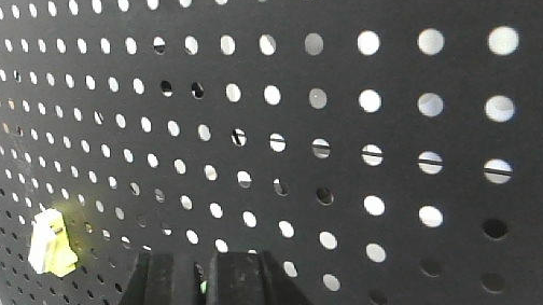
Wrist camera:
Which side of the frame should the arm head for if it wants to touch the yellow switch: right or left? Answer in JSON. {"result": "left"}
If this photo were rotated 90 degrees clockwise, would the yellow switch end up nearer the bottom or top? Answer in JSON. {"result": "top"}
